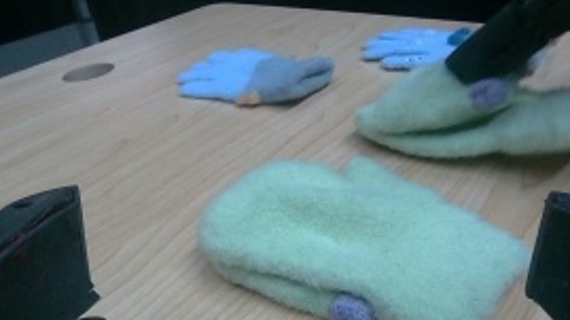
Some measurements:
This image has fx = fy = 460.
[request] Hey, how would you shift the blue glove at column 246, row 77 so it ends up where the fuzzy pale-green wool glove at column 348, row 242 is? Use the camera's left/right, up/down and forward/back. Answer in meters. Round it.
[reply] Right: 0.04m, then down: 0.11m, then back: 0.18m
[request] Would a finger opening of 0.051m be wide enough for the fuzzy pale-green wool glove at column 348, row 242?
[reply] No
